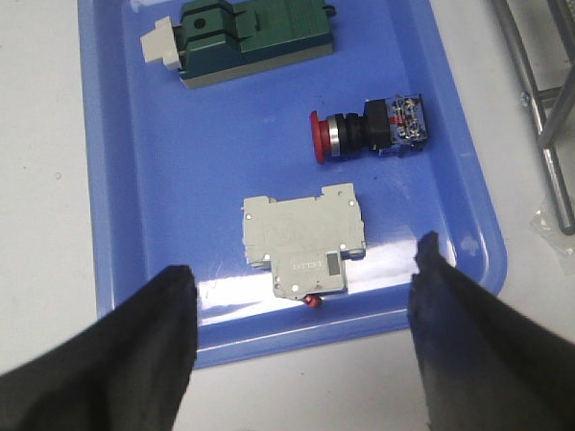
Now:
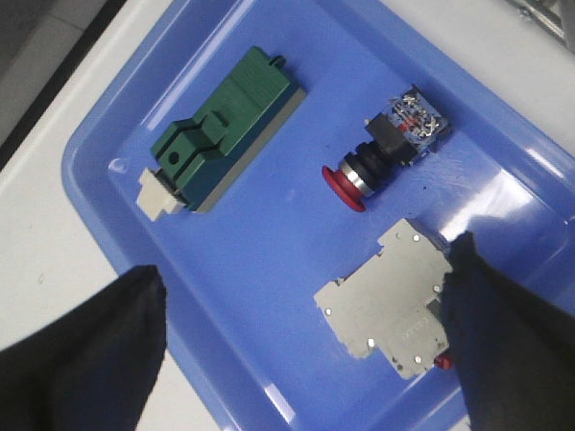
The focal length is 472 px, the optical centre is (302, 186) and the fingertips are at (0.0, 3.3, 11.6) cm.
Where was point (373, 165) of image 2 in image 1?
[353, 133]
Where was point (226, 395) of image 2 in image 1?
[115, 239]
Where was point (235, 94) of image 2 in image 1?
[280, 11]
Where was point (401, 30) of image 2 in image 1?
[438, 50]
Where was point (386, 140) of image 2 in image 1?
[374, 122]
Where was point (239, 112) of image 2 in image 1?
[274, 26]
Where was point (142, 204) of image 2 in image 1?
[145, 43]
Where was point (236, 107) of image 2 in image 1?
[275, 20]
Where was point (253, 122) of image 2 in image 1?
[281, 42]
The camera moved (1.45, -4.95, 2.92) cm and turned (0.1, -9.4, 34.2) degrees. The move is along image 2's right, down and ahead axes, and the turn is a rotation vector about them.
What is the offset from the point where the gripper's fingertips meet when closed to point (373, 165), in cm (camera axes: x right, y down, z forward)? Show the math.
Same point in image 1: (353, 133)
Lens distortion: small
Corrected for the turn = (353, 133) rotated by (-0.1, 9.4, -34.2) degrees = (389, 90)
Parallax in y = 90 − 165 = -75 px
Pixels from centre = 90 − 186 = -96 px
Depth = (focal length × move down − pixels from centre × move ahead) ÷ parallax = (472 × (-4.95) − (-96) × 2.92) ÷ (-75) = (-2336.4 − (-280.32)) ÷ (-75) = -2056.08 ÷ (-75) = 27.4 cm
Right of the camera = (x − centre x) × depth ÷ focal length = (373 − 302) × 27.4 ÷ 472 = 4.1 cm
Down from the camera = (y − centre y) × depth ÷ focal length = (165 − 186) × 27.4 ÷ 472 = -1.2 cm
Offset = (right, down, depth) − fingertips = (4.1, -1.2, 27.4) − (0.0, 3.3, 11.6) = (4.1, -4.5, 15.8) cm
Would the fingertips close on that exact spot? no
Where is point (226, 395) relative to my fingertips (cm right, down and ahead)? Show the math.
Same point in image 1: (115, 239)
Lens distortion: small
Corrected for the turn = (115, 239) rotated by (-0.1, 9.4, -34.2) degrees = (254, 308)
Parallax in y = 308 − 395 = -87 px
Pixels from centre = 308 − 186 = 122 px
Depth = (focal length × move down − pixels from centre × move ahead) ÷ parallax = (472 × (-4.95) − 122 × 2.92) ÷ (-87) = (-2336.4 − 356.24) ÷ (-87) = -2692.64 ÷ (-87) = 30.9 cm
Right of the camera = (x − centre x) × depth ÷ focal length = (226 − 302) × 30.9 ÷ 472 = -5.0 cm
Down from the camera = (y − centre y) × depth ÷ focal length = (395 − 186) × 30.9 ÷ 472 = 13.7 cm
Offset = (right, down, depth) − fingertips = (-5.0, 13.7, 30.9) − (0.0, 3.3, 11.6) = (-5.0, 10.4, 19.3) cm
Would the fingertips close on that exact spot? no
